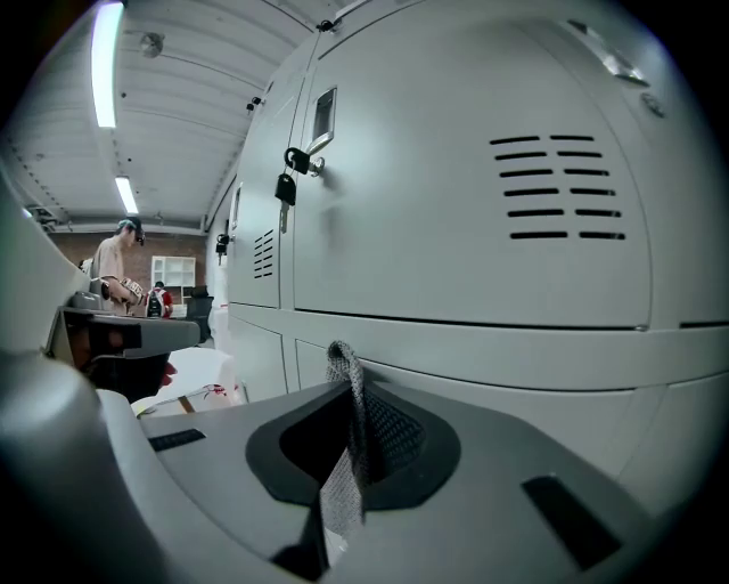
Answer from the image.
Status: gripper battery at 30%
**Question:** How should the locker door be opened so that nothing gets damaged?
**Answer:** Unlock it if needed, then pull gently on its handle without yanking on the key.

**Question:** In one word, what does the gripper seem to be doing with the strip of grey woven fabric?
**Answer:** Holding

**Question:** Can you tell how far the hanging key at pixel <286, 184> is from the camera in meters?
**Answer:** Around 0.120 metres.

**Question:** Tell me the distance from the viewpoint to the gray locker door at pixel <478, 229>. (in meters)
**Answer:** Around 0.075 metres.

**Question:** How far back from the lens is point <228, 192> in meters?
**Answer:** Around 2.273 metres.

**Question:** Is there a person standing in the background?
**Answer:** Yes, on the left.

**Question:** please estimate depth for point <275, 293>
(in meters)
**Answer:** Around 0.195 metres.

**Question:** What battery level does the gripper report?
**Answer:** The gripper reports a battery level of 30%.

